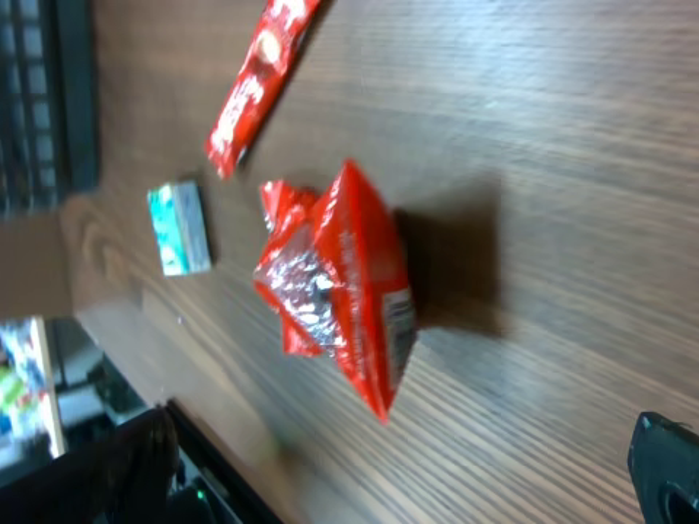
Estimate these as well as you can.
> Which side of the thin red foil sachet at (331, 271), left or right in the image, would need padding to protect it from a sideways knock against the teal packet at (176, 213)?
left
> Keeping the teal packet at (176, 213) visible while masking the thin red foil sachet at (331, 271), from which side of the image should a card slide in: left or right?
right
